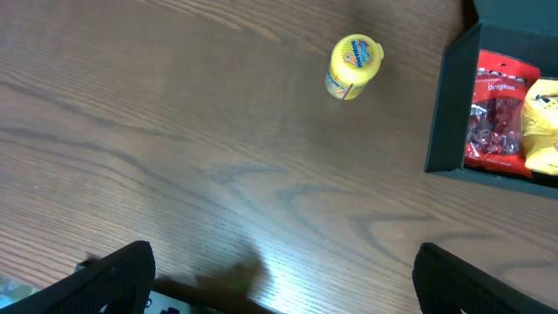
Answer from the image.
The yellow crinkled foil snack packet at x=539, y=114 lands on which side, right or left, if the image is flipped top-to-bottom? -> right
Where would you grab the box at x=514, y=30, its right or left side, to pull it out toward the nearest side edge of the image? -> right
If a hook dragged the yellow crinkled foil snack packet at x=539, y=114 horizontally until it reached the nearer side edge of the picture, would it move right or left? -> right
